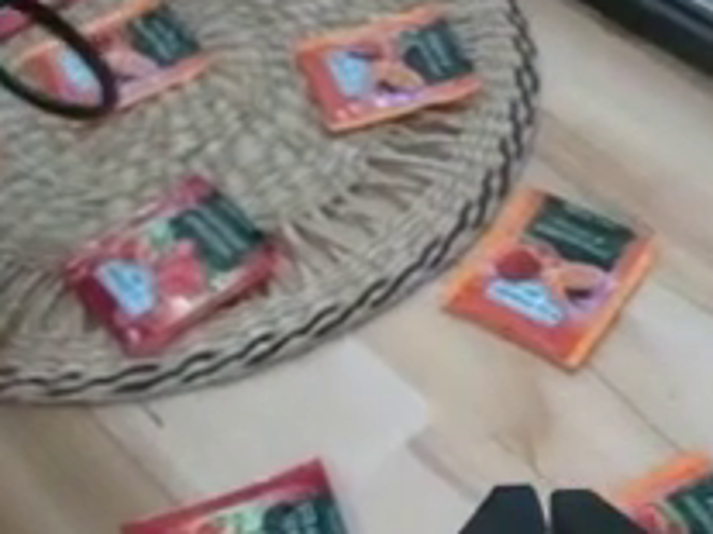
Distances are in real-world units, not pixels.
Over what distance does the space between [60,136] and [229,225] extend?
0.108 m

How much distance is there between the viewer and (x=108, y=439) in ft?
1.424

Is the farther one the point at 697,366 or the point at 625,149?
the point at 625,149

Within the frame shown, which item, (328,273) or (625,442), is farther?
(328,273)

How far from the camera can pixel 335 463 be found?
41.9 centimetres

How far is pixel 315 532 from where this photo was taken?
397 mm

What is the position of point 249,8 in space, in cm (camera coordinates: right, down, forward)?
(-5.3, -13.1, 58.8)

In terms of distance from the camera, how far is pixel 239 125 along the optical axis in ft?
1.746

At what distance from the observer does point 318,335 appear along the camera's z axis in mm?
454

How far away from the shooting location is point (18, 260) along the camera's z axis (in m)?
0.492

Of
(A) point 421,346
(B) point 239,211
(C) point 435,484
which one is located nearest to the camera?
(C) point 435,484

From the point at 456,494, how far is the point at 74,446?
0.147 metres

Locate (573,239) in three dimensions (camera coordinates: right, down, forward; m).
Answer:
(0.093, -0.011, 0.475)

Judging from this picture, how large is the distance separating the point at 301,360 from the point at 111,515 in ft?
0.308

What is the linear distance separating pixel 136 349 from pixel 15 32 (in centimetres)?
22.1

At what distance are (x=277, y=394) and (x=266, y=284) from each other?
0.051 m

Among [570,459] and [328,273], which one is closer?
[570,459]

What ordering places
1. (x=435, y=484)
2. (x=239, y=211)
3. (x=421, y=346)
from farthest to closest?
(x=239, y=211) > (x=421, y=346) > (x=435, y=484)

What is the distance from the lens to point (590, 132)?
520 millimetres

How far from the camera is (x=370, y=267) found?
0.472m

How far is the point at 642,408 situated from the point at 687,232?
3.70 inches

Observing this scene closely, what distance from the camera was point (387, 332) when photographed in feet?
1.494

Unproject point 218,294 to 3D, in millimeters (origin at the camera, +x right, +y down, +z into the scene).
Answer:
(-55, 12, 461)
